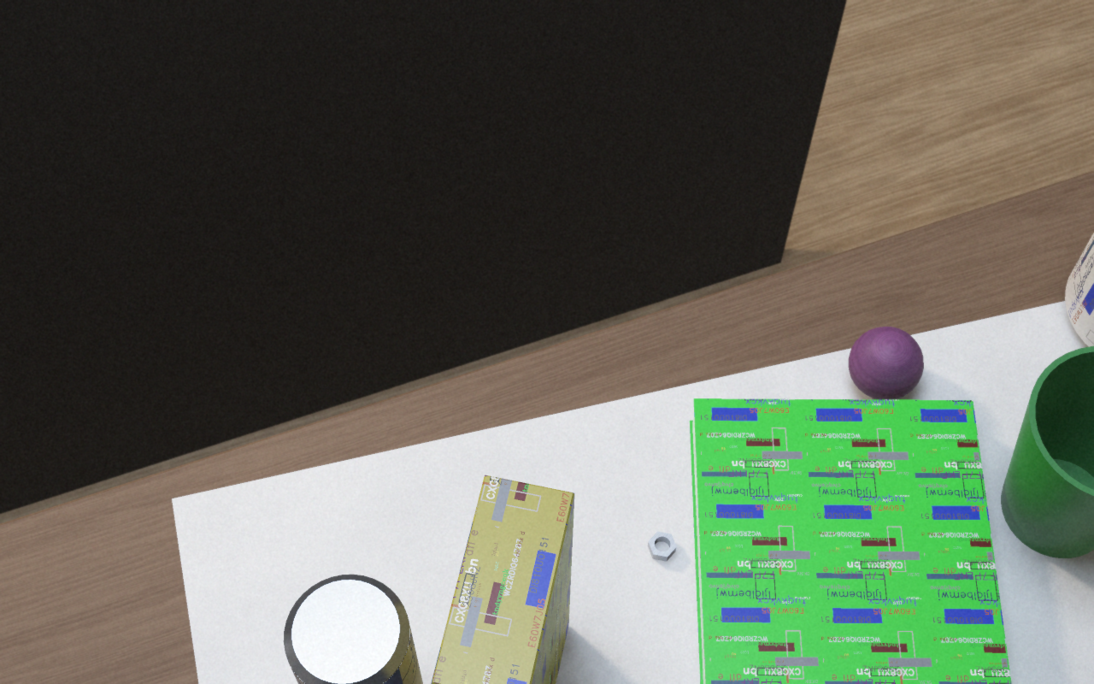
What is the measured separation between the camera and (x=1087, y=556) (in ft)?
2.71

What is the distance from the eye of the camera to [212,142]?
119.8 centimetres

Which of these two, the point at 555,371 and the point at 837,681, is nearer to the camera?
the point at 837,681

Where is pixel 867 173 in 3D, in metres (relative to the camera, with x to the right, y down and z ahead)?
(0.353, -0.186, 1.761)

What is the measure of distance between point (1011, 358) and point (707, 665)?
0.26 m

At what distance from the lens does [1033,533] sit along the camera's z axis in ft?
2.65

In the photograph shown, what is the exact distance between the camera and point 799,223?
5.671ft

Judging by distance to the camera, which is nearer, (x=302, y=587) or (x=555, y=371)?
(x=302, y=587)

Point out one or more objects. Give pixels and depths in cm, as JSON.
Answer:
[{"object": "ball", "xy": [885, 363], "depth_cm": 83.7}]

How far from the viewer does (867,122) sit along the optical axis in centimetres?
179.3

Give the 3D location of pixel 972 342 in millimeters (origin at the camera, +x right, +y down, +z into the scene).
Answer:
(236, 0, 886)

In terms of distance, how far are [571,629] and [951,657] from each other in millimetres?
187

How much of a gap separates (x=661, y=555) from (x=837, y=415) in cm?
11.8

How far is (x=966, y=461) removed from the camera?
821 mm

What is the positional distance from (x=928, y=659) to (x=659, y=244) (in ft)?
2.78

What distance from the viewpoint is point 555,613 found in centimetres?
68.6

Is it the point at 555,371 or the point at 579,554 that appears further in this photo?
the point at 555,371

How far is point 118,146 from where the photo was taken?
45.85 inches
